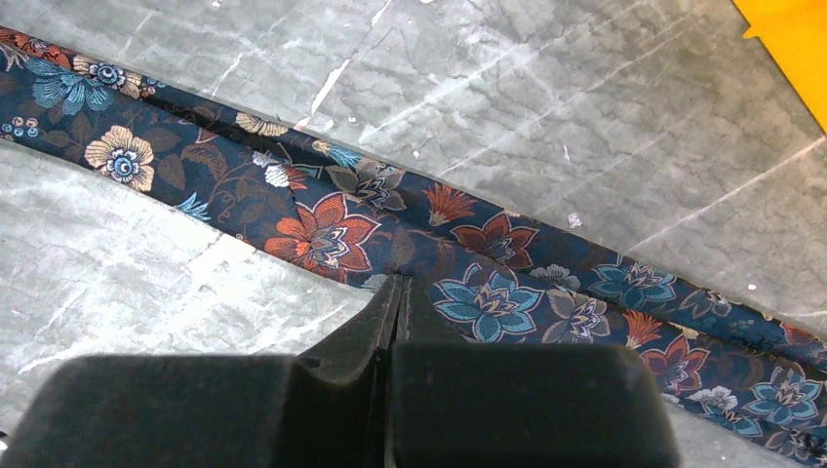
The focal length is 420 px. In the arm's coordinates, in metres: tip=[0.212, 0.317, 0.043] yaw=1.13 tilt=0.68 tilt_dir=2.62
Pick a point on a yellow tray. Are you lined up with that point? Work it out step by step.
Yellow tray: pixel (788, 21)
Where the gripper would land, going straight down: (403, 259)
Gap right in the picture ≈ 0.142 m
Gap up in the picture ≈ 0.093 m
Picture right, in the arm's axes = (cos(yaw), sin(yaw)) = (cos(1.13), sin(1.13)) = (0.427, 0.904)
Picture up, in the arm's axes = (-sin(yaw), cos(yaw)) = (-0.904, 0.427)
Move = gap right × picture right + gap up × picture up = 0.142 × (0.427, 0.904) + 0.093 × (-0.904, 0.427) = (-0.023, 0.168) m
New position = tip + move = (0.212, 0.317) + (-0.023, 0.168) = (0.189, 0.485) m
Length of the move = √((-0.023)² + 0.168²) = 0.170 m
Lined up (within 0.02 m)? 0.170 ≥ 0.02, so no
